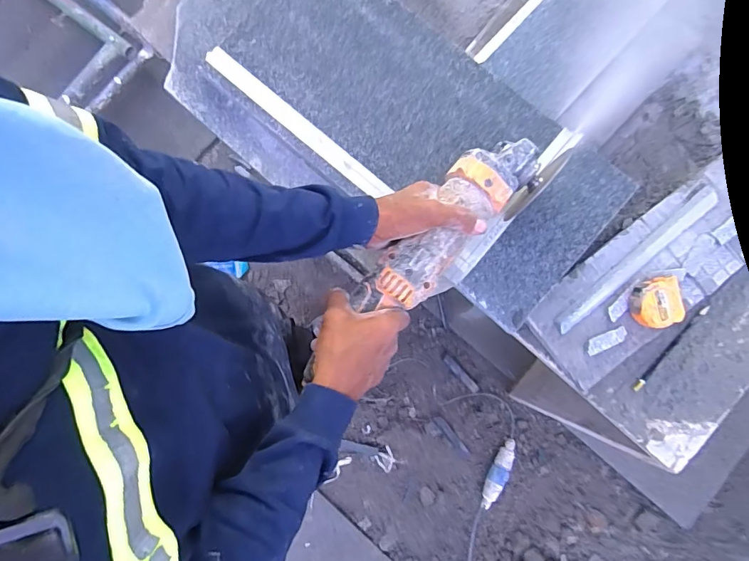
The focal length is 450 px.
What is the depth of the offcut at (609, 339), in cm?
57.0
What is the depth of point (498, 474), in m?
1.25
